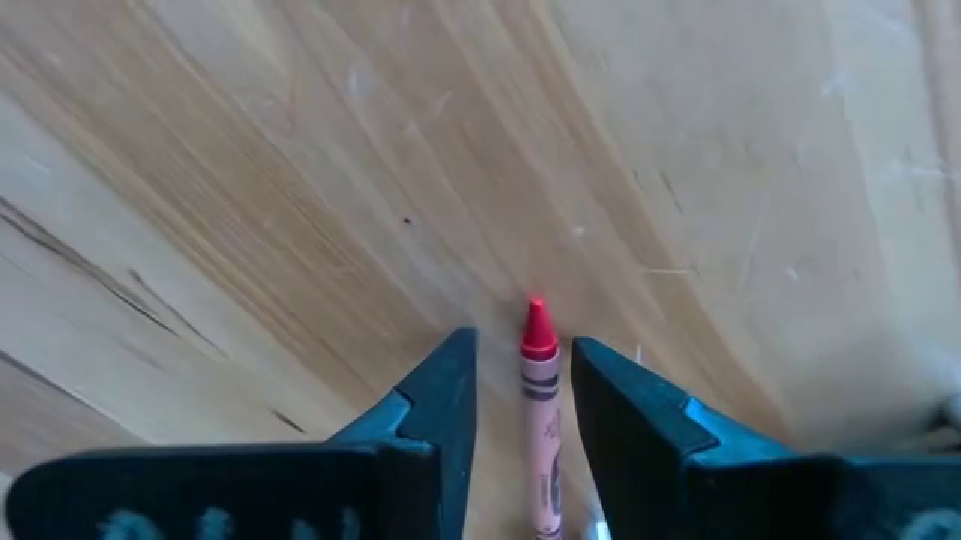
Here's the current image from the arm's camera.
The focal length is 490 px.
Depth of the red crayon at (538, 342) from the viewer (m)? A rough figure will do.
The red crayon at (538, 342) sits about 0.10 metres away.
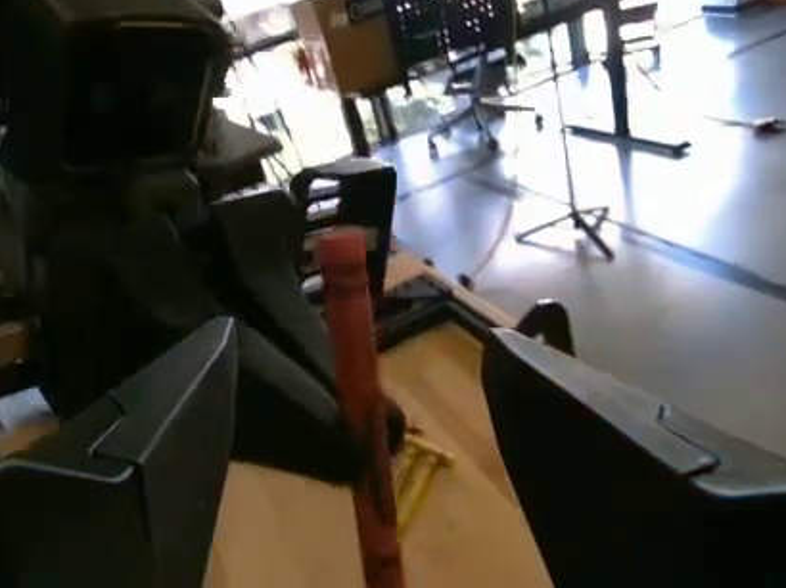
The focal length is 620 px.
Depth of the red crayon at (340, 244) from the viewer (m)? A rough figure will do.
The red crayon at (340, 244) sits about 0.12 metres away.
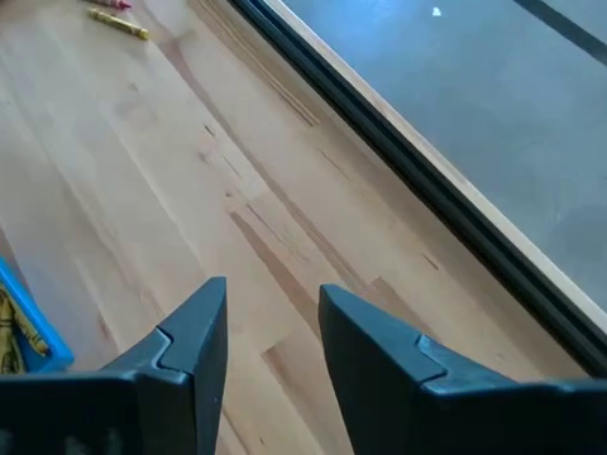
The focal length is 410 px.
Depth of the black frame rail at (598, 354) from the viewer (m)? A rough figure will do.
The black frame rail at (598, 354) sits about 0.29 metres away.
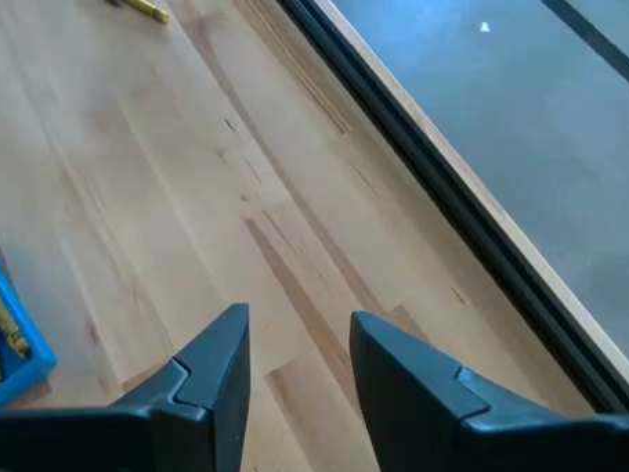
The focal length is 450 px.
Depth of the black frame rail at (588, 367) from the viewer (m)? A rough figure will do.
The black frame rail at (588, 367) sits about 0.30 metres away.
